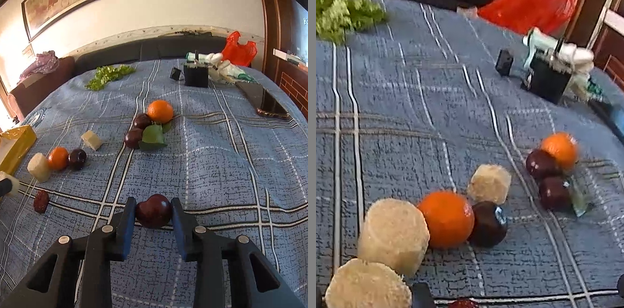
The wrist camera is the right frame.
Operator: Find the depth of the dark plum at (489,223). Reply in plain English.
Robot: From the lens, the dark plum at (489,223) is about 21.5 cm away.
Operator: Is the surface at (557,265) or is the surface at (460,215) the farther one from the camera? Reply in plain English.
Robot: As for the surface at (557,265) and the surface at (460,215), the farther away is the surface at (557,265).
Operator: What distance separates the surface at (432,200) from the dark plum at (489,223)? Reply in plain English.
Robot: The segment joining the surface at (432,200) and the dark plum at (489,223) has a length of 4.1 cm.
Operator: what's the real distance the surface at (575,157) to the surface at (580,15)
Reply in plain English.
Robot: The vector from the surface at (575,157) to the surface at (580,15) has a length of 153.9 cm.
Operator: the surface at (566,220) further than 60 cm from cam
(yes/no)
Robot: No.
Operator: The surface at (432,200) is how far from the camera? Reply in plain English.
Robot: The estimated depth of the surface at (432,200) from the camera is 19.9 cm.
